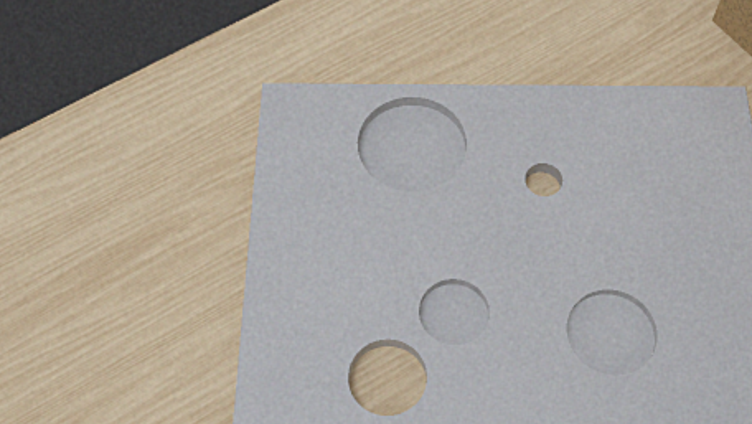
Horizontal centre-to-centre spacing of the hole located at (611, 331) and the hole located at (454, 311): 62 mm
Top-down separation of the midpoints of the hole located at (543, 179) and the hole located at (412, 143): 58 mm
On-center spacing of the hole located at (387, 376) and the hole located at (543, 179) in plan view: 108 mm
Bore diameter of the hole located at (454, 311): 28 mm
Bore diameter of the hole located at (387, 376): 30 mm
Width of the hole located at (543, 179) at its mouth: 16 mm
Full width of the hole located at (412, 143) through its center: 47 mm
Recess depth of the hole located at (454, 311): 6 mm
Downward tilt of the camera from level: 63°
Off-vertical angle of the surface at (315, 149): 90°
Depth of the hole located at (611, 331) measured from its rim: 5 mm
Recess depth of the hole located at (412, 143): 7 mm
